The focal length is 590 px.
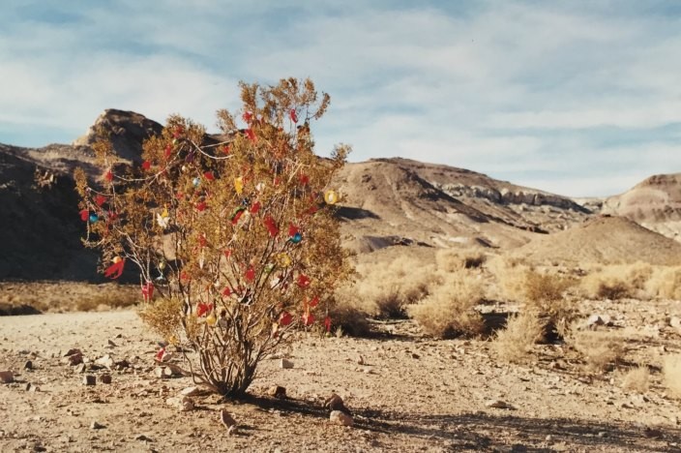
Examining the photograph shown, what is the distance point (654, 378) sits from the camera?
1050 centimetres

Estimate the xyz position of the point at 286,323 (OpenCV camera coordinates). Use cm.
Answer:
(-65, 119, 722)

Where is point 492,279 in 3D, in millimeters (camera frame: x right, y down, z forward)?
(7129, 2467, 27703)

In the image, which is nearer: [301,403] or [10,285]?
[301,403]

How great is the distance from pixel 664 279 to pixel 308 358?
17441mm

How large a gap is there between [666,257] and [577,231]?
24.7 feet

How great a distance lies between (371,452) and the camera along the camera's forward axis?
593 cm

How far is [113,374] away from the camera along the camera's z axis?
916 cm

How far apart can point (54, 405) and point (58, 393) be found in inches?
30.0

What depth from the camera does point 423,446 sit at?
20.6 ft

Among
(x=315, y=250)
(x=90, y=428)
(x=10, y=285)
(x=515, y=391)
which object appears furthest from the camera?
(x=10, y=285)

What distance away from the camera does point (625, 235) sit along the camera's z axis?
1864 inches

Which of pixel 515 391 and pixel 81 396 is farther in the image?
pixel 515 391

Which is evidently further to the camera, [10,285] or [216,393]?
[10,285]

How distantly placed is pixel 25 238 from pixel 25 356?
1454 inches

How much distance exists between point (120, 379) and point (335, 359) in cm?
399

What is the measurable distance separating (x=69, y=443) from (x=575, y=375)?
28.6 feet

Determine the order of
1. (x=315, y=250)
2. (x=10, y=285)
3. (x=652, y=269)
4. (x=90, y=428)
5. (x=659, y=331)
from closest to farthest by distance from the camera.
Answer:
1. (x=90, y=428)
2. (x=315, y=250)
3. (x=659, y=331)
4. (x=652, y=269)
5. (x=10, y=285)

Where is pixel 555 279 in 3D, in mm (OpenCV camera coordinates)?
(6174, 1512, 16984)

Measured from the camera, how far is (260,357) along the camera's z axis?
7.89 meters

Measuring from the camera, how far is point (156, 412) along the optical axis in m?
6.78

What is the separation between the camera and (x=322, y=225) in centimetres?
731

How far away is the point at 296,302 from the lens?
736cm
